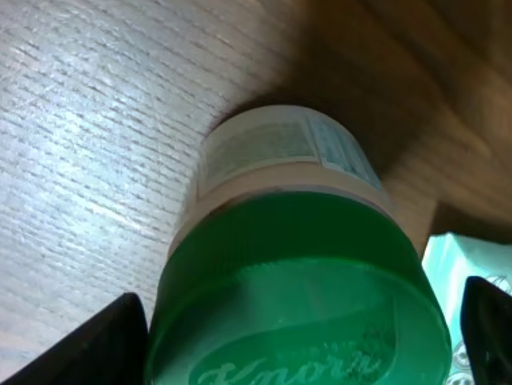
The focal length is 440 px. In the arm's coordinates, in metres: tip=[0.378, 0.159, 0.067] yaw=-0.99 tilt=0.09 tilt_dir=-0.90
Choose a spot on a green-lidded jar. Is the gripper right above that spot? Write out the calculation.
Green-lidded jar: pixel (300, 322)
Spot straight below the gripper: (290, 321)
Error right in the picture ≈ 0.001 m
Error up in the picture ≈ 0.007 m
Picture right, in the arm's axes = (cos(yaw), sin(yaw)) = (cos(-0.99), sin(-0.99)) = (0.549, -0.836)
Picture up, in the arm's axes = (-sin(yaw), cos(yaw)) = (0.836, 0.549)
Move = error right × picture right + error up × picture up = 0.001 × (0.549, -0.836) + 0.007 × (0.836, 0.549) = (0.006, 0.003) m
Target = tip + move = (0.378, 0.159) + (0.006, 0.003) = (0.384, 0.162) m
Distance to move = √(0.006² + 0.003²) = 0.007 m
Lined up (within 0.02 m)? 0.007 < 0.02, so yes
